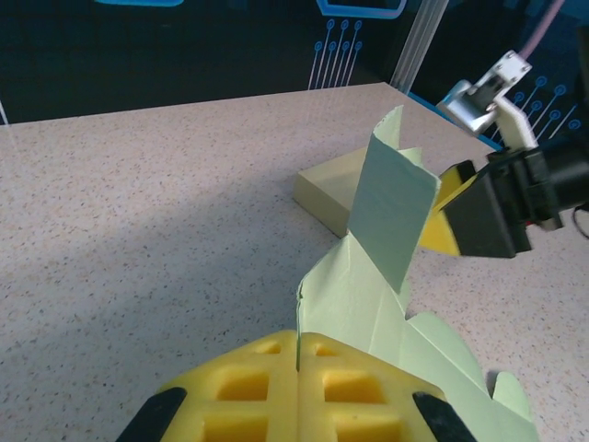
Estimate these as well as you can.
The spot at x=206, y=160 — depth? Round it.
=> 48 centimetres.
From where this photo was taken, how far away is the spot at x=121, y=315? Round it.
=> 30 centimetres.
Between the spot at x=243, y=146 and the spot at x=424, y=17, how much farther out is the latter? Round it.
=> 25 centimetres.
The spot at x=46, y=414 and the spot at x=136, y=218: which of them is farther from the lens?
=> The spot at x=136, y=218.
